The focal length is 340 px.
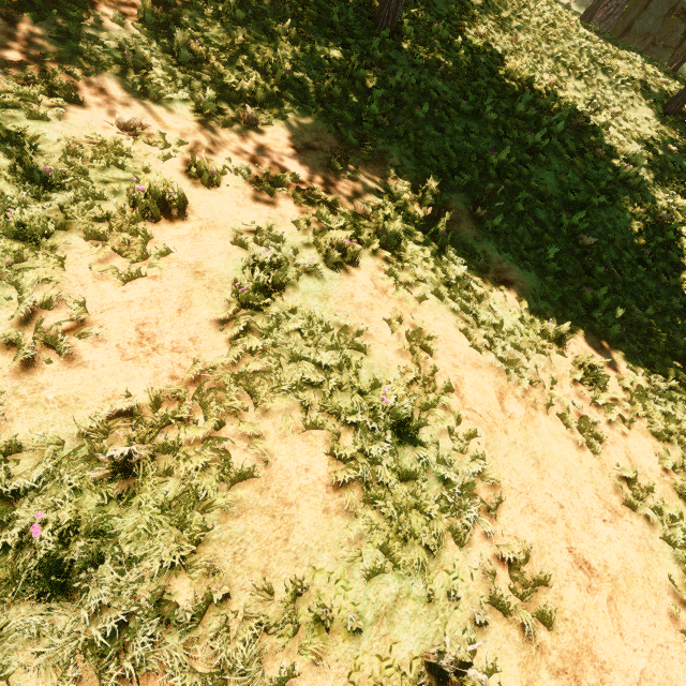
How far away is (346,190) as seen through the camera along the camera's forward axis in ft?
21.7

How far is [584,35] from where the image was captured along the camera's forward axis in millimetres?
12852

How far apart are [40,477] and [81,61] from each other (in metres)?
7.07

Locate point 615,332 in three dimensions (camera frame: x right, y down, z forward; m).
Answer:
(5.42, -0.20, 6.81)

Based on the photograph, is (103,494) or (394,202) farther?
(394,202)

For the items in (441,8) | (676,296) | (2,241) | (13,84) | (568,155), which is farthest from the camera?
(441,8)

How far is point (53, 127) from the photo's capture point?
16.1 ft

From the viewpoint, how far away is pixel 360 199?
6.42 m

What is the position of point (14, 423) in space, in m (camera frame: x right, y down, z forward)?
(-2.74, 0.68, 2.87)

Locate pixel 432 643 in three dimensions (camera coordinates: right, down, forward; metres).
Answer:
(0.79, 2.66, 3.03)

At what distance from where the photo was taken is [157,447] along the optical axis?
9.93 ft

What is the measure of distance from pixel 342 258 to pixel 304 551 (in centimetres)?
391

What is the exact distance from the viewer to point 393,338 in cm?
475

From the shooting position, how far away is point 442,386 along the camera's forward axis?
461 centimetres

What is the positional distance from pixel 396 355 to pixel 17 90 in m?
6.61

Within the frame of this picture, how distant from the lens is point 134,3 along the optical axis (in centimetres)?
737

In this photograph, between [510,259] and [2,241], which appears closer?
[2,241]

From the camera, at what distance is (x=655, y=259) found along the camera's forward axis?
894cm

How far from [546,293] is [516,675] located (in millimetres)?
6193

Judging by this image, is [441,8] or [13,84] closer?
[13,84]

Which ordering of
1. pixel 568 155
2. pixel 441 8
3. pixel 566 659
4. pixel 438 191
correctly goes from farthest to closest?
pixel 441 8 > pixel 568 155 > pixel 438 191 > pixel 566 659

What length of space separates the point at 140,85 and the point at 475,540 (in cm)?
886

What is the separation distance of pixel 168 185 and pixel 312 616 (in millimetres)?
5301
